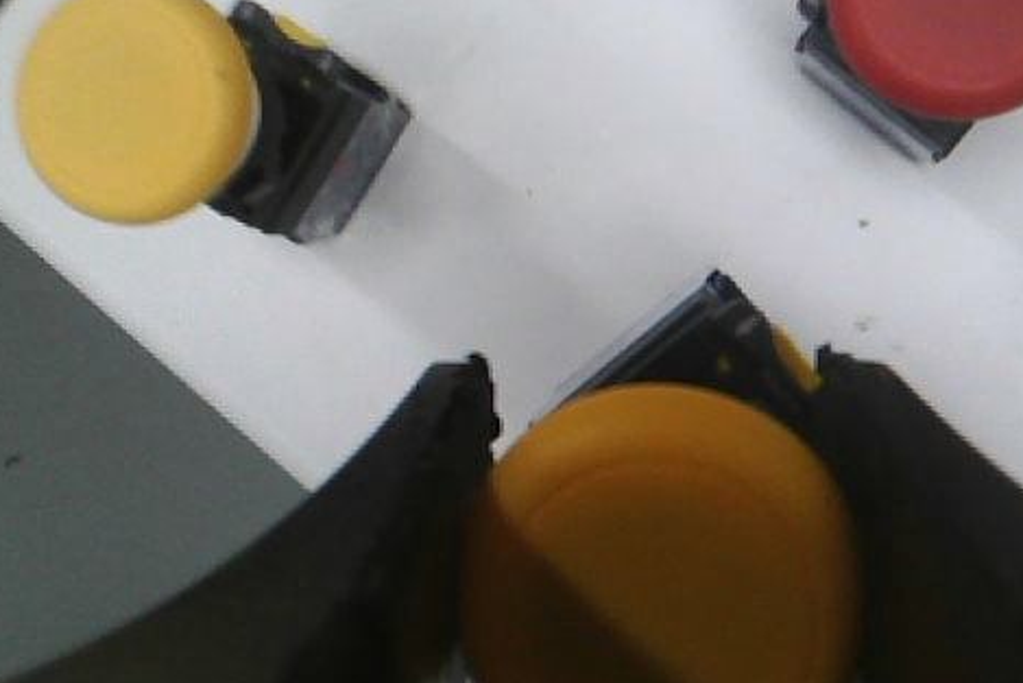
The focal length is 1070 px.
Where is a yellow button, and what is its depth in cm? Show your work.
Position in the image: (136, 86)
Opposite edges: (18, 100), (256, 100)
Apparent span = 256 - 18 = 238 px
Physical span ~ 3.7 cm
Distance from the camera = focal length * physical span / apparent span = 1070 * 3.7 / 238 = 16.6 cm
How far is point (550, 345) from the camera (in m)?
0.235
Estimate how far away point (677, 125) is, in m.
0.233
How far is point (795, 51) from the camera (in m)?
0.230
